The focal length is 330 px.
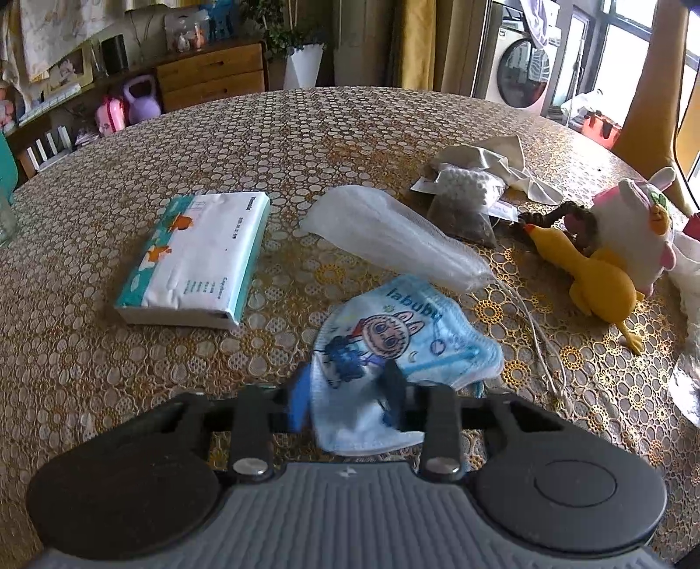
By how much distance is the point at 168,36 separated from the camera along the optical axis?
40.98 inches

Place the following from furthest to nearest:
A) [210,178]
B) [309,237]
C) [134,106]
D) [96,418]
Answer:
[134,106] → [210,178] → [309,237] → [96,418]

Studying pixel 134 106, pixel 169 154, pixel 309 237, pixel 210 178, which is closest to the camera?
pixel 309 237

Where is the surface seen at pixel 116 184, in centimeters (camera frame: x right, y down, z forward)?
(-26.6, -12.3, 29.3)

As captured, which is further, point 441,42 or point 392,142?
point 441,42

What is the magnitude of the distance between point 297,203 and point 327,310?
111mm

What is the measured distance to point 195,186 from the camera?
0.915ft

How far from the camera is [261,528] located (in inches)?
1.61

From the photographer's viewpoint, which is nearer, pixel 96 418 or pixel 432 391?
pixel 432 391

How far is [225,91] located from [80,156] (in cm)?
112.0

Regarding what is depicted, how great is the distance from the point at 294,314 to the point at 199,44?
1.61 metres

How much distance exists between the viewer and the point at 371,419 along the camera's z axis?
0.430 ft

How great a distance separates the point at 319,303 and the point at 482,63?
1713 millimetres

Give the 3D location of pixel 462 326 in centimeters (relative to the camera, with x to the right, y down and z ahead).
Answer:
(5.9, 1.8, 16.0)

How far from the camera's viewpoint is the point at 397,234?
0.19m

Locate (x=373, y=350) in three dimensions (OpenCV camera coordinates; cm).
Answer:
(1.2, 2.8, 15.1)

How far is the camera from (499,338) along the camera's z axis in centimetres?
18.0

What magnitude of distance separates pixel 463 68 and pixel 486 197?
1.48 meters

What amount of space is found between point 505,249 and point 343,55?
160.0 cm

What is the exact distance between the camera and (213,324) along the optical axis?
0.572ft

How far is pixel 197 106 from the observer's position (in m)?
0.44

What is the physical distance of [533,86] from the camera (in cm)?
142.6

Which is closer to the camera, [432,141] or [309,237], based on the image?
[309,237]
